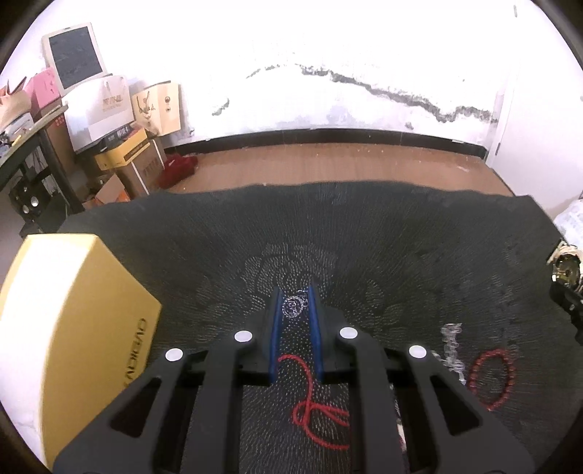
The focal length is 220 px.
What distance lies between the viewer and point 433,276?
19.7 centimetres

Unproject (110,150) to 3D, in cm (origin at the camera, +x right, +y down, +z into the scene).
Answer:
(-91.8, -43.3, 79.2)

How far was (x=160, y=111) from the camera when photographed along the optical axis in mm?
1024

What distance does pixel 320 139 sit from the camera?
135.0 cm

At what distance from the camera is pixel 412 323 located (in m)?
0.168

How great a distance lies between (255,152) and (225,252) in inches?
49.72

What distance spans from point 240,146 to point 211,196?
48.74 inches

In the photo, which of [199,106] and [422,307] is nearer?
[422,307]

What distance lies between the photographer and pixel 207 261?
0.234 m

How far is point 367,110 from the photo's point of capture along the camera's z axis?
118.8cm

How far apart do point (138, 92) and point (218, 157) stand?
0.745m

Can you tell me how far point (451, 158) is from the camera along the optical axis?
1.236 meters

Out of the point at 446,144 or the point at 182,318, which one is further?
the point at 446,144

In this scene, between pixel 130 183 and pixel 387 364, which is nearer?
pixel 387 364

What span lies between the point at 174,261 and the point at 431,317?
28.0 cm

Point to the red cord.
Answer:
[308, 403]

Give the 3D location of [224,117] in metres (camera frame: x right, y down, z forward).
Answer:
(-0.435, -0.759, 1.253)

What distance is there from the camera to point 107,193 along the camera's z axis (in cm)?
80.2
